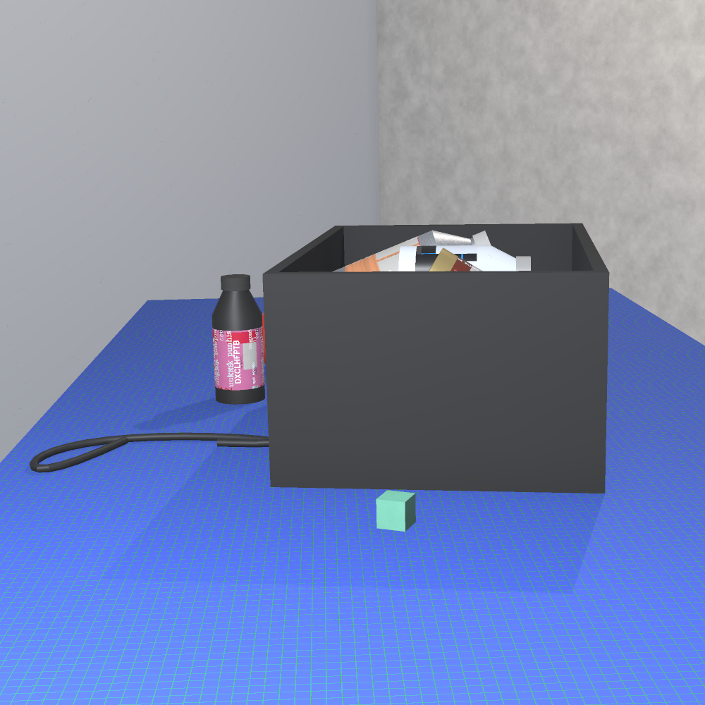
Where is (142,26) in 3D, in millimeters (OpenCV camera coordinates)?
(-639, -993, 3689)

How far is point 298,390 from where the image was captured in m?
0.940

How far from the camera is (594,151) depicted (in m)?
3.690

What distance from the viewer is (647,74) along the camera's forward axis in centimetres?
351.0

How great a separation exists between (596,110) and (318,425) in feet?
9.622

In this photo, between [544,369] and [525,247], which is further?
[525,247]

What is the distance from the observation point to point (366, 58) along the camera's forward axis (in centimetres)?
430.1

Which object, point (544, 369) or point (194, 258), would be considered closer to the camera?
point (544, 369)

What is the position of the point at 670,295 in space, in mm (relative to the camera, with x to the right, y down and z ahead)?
(936, -169, 3562)

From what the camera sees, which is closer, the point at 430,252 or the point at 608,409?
the point at 430,252

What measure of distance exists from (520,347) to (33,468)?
418 millimetres

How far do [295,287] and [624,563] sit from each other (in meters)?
0.320

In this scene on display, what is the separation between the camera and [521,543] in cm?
82.4

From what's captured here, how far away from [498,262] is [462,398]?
0.199 meters

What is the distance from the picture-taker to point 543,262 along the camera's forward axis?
4.142 ft

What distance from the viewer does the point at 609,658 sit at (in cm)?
65.1

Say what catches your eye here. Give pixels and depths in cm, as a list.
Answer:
- block (395, 510): 85.1 cm

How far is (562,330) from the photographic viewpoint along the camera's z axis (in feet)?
2.965
